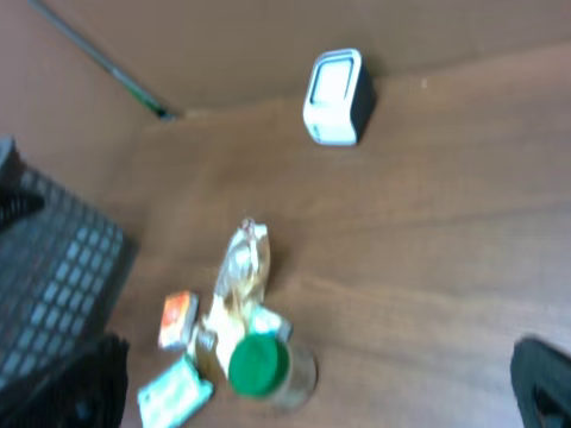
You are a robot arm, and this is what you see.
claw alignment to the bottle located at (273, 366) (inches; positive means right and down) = [-2.3, 9.2]
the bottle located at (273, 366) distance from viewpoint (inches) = 15.4
